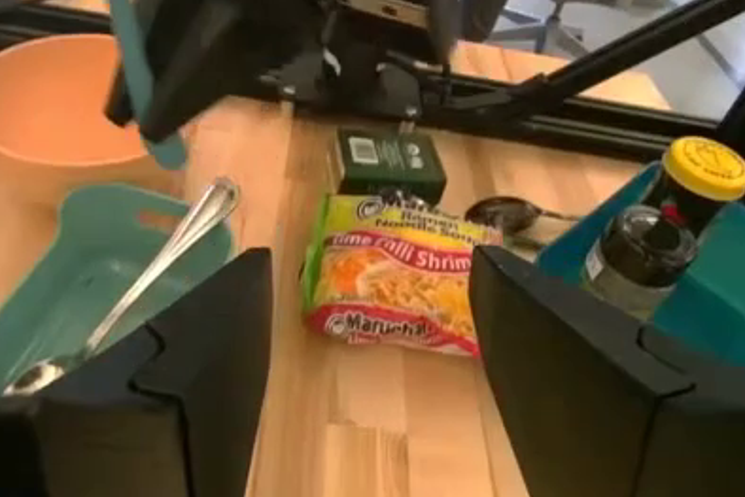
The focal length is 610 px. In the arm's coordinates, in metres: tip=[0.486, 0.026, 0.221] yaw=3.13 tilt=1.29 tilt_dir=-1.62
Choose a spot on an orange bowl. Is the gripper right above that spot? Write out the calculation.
Orange bowl: pixel (67, 108)
Spot straight below the gripper: below the image
Offset right in the image ≈ -0.177 m
Offset up in the image ≈ 0.307 m
Image right, in the arm's axes = (cos(yaw), sin(yaw)) = (cos(3.13), sin(3.13)) = (-1.000, 0.012)
Image up, in the arm's axes = (-sin(yaw), cos(yaw)) = (-0.012, -1.000)
Move = offset right · image right + offset up · image up = -0.177 · (-1.000, 0.012) + 0.307 · (-0.012, -1.000) = (0.173, -0.309) m
Target = tip + move = (0.486, 0.026) + (0.173, -0.309) = (0.659, -0.283) m
Distance to move = √(0.173² + (-0.309)²) = 0.354 m
Lined up (within 0.02 m)? 0.354 ≥ 0.02, so no
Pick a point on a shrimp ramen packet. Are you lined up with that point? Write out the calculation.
Shrimp ramen packet: pixel (398, 273)
Spot straight below the gripper: below the image
Offset right in the image ≈ 0.058 m
Offset up in the image ≈ 0.183 m
Image right, in the arm's axes = (cos(yaw), sin(yaw)) = (cos(3.13), sin(3.13)) = (-1.000, 0.012)
Image up, in the arm's axes = (-sin(yaw), cos(yaw)) = (-0.012, -1.000)
Move = offset right · image right + offset up · image up = 0.058 · (-1.000, 0.012) + 0.183 · (-0.012, -1.000) = (-0.060, -0.182) m
Target = tip + move = (0.486, 0.026) + (-0.060, -0.182) = (0.426, -0.156) m
Distance to move = √((-0.060)² + (-0.182)²) = 0.192 m
Lined up (within 0.02 m)? 0.192 ≥ 0.02, so no
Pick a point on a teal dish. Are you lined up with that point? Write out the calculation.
Teal dish: pixel (78, 305)
Spot straight below the gripper: below the image
Offset right in the image ≈ -0.126 m
Offset up in the image ≈ 0.162 m
Image right, in the arm's axes = (cos(yaw), sin(yaw)) = (cos(3.13), sin(3.13)) = (-1.000, 0.012)
Image up, in the arm's axes = (-sin(yaw), cos(yaw)) = (-0.012, -1.000)
Move = offset right · image right + offset up · image up = -0.126 · (-1.000, 0.012) + 0.162 · (-0.012, -1.000) = (0.124, -0.164) m
Target = tip + move = (0.486, 0.026) + (0.124, -0.164) = (0.610, -0.138) m
Distance to move = √(0.124² + (-0.164)²) = 0.206 m
Lined up (within 0.02 m)? 0.206 ≥ 0.02, so no
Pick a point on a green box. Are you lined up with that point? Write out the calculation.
Green box: pixel (390, 157)
Spot straight below the gripper: below the image
Offset right in the image ≈ 0.064 m
Offset up in the image ≈ 0.307 m
Image right, in the arm's axes = (cos(yaw), sin(yaw)) = (cos(3.13), sin(3.13)) = (-1.000, 0.012)
Image up, in the arm's axes = (-sin(yaw), cos(yaw)) = (-0.012, -1.000)
Move = offset right · image right + offset up · image up = 0.064 · (-1.000, 0.012) + 0.307 · (-0.012, -1.000) = (-0.068, -0.306) m
Target = tip + move = (0.486, 0.026) + (-0.068, -0.306) = (0.418, -0.280) m
Distance to move = √((-0.068)² + (-0.306)²) = 0.313 m
Lined up (within 0.02 m)? 0.313 ≥ 0.02, so no
